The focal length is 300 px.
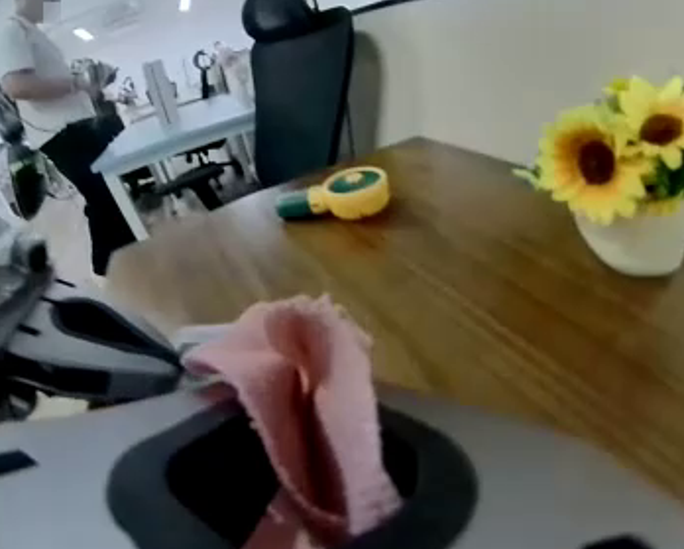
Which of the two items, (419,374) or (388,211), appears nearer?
(419,374)

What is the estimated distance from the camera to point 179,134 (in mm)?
960

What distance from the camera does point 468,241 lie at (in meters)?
0.304

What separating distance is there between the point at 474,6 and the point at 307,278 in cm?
47.0

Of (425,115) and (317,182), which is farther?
(425,115)

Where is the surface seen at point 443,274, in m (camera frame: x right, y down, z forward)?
(0.095, 0.001, 0.277)

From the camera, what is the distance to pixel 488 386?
7.60 inches

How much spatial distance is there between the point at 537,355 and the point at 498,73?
402mm

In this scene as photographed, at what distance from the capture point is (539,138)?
36.8cm

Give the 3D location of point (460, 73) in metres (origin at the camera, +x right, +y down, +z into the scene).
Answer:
(0.210, -0.326, 0.416)

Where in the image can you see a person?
[48,97]

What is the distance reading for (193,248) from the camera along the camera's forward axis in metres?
0.363

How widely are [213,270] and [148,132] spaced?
4.301 feet

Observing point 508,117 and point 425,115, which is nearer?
point 508,117

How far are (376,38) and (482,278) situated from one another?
0.572m

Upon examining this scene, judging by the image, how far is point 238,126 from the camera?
1.049 m

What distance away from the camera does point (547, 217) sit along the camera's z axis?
314 mm

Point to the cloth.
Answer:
(309, 402)

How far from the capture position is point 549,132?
0.217 meters
